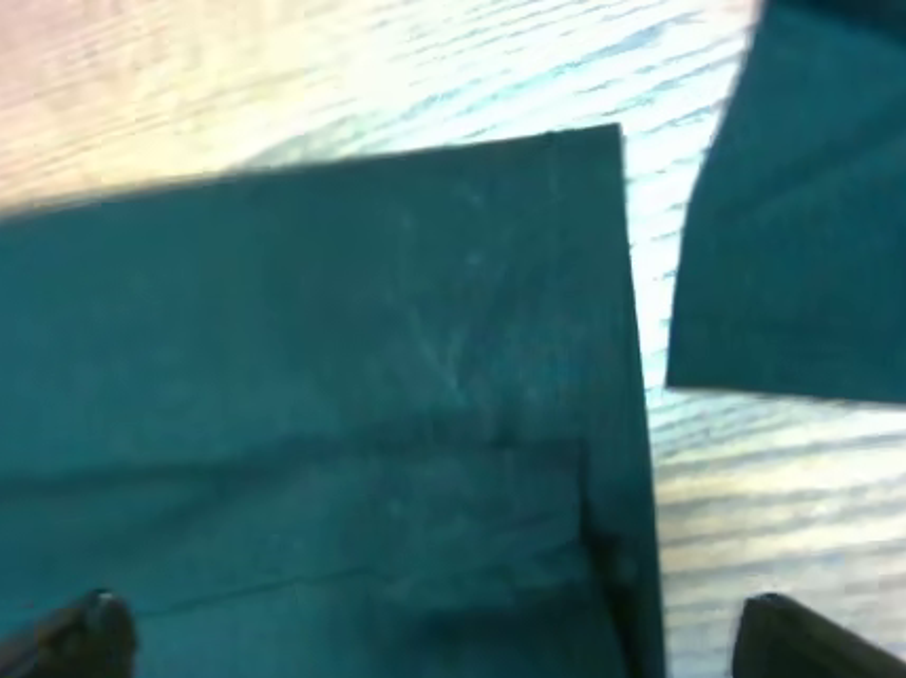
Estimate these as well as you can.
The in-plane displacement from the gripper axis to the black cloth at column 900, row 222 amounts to 119mm right and 35mm up.
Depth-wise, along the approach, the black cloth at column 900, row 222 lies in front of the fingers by 103mm.
